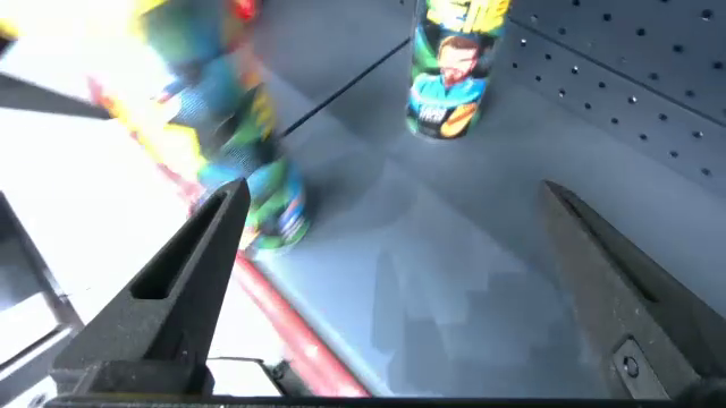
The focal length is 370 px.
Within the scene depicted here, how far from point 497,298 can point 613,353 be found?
0.178 m

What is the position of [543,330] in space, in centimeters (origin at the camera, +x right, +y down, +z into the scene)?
(11.9, 8.1, 24.8)

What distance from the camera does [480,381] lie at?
0.235m

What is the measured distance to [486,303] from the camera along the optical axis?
0.847 ft

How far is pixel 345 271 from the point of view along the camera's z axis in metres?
0.274

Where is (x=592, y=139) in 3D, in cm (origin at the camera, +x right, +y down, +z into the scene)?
(19.6, -5.7, 32.0)

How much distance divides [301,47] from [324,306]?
0.911 ft

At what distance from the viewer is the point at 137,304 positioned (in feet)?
0.248

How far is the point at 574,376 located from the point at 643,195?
0.155 metres

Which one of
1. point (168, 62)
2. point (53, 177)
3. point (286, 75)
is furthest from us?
point (53, 177)

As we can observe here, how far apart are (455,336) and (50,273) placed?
45.5 centimetres

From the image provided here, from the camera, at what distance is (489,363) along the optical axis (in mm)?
240

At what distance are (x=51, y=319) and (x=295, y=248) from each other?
1.066 ft

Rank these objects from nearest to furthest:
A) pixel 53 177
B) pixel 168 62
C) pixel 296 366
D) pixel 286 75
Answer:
pixel 168 62 → pixel 296 366 → pixel 286 75 → pixel 53 177

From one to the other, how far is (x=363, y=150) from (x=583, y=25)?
0.194 m

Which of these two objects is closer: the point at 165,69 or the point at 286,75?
the point at 165,69

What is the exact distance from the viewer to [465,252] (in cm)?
27.6

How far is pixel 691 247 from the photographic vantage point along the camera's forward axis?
27.1cm

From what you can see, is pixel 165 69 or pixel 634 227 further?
pixel 634 227

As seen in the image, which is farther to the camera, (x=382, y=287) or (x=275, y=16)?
(x=275, y=16)

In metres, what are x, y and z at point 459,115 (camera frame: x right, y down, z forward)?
(0.076, -0.072, 0.295)

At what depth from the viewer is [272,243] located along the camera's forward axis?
264 mm

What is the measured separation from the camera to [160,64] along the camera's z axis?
126mm
